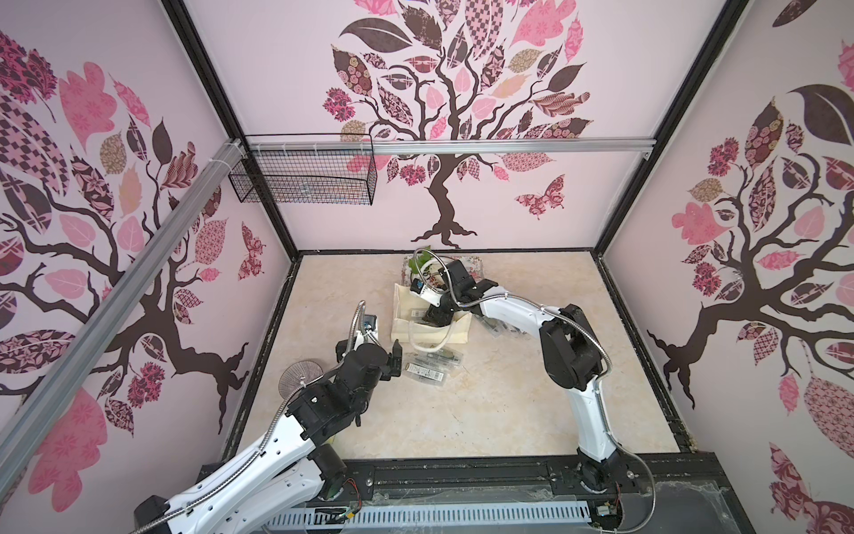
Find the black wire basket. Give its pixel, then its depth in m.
(271, 173), 0.977 m
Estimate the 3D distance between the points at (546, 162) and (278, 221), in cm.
91.3
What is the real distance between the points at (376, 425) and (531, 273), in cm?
72.6
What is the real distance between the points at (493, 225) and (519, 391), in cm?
60.1
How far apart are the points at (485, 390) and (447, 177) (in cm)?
66.8
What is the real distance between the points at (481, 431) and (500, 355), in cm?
22.4
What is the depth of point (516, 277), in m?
1.16
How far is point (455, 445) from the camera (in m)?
0.81
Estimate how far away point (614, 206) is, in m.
1.14
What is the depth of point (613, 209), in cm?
115.1
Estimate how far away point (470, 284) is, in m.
0.79
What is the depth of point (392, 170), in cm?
103.1
